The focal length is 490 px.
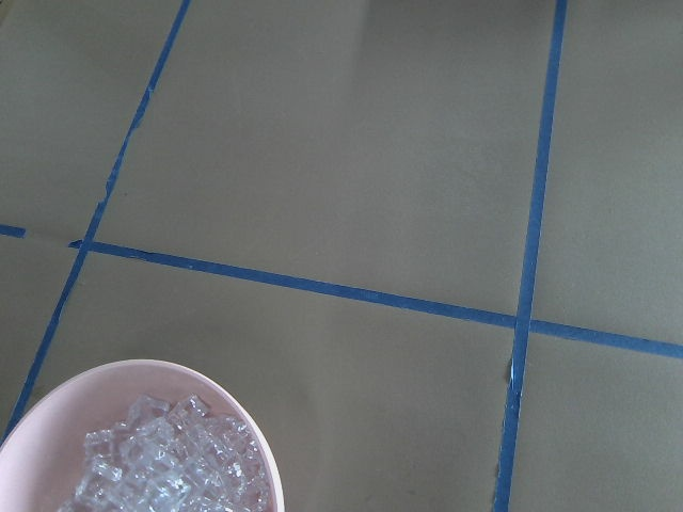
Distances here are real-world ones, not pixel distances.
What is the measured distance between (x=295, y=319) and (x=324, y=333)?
29 millimetres

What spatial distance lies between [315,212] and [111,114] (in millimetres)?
258

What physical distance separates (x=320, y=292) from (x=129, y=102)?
302mm

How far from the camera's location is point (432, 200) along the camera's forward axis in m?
0.435

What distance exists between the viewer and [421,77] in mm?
479

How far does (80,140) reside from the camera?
519 millimetres

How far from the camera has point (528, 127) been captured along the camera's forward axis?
0.443 meters

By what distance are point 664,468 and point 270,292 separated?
32.2 cm

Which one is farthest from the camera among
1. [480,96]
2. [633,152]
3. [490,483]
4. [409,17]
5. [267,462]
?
[409,17]

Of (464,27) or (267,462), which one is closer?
(267,462)

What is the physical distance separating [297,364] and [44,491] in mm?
202

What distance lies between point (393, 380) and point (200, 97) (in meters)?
0.346

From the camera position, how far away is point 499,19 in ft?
1.597

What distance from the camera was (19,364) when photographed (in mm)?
444

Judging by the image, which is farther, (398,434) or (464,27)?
(464,27)

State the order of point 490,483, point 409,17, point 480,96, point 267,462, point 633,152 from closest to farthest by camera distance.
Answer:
point 267,462 < point 490,483 < point 633,152 < point 480,96 < point 409,17

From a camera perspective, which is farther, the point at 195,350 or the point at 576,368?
the point at 195,350

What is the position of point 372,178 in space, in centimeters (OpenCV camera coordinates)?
(2.8, -6.9, 45.1)

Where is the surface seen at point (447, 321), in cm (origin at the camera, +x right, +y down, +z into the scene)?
(8.5, 5.4, 39.8)

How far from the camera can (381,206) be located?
441 mm

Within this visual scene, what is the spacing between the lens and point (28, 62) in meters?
0.570

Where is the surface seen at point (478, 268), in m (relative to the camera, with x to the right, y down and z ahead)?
(0.112, 0.012, 0.409)

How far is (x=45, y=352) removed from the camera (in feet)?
1.457
